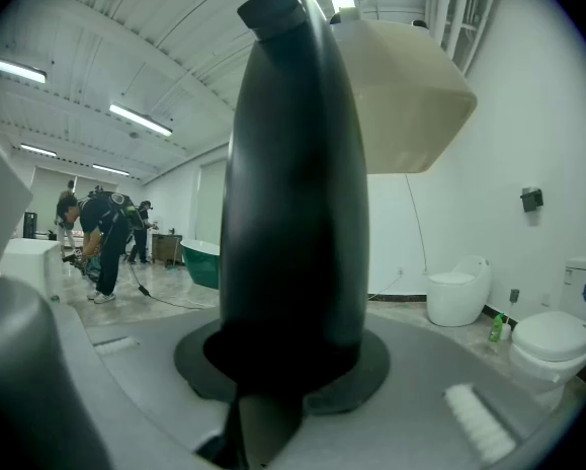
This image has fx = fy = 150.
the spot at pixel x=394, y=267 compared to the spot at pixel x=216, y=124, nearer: The spot at pixel x=394, y=267.
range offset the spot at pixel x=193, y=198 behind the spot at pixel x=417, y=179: 1.53 m.
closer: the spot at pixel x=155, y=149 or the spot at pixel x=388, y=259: The spot at pixel x=388, y=259.
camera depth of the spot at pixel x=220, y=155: 2.80 m.
